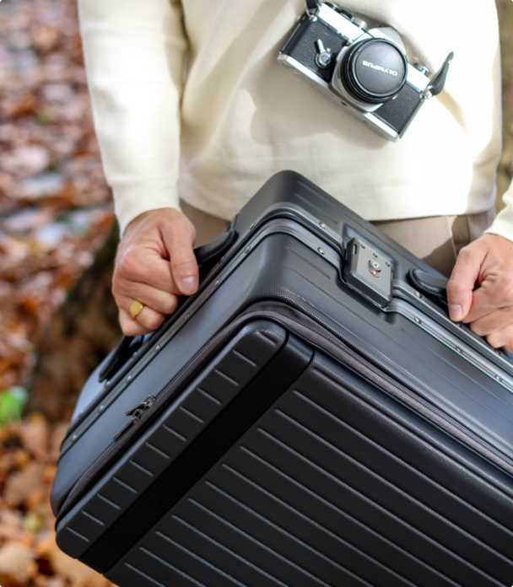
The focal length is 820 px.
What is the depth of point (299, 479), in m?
0.607
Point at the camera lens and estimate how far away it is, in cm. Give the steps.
Location: (374, 70)
Endpoints: (341, 81), (406, 60)
Size in the image = √((406 - 341)² + (81 - 60)²) = 68 px
True size ≈ 5.6 cm
Distance = focal length × true size / size in the image = 820 × 5.6 / 68 = 67.5 cm
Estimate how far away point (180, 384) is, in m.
0.595
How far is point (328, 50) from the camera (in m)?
0.690
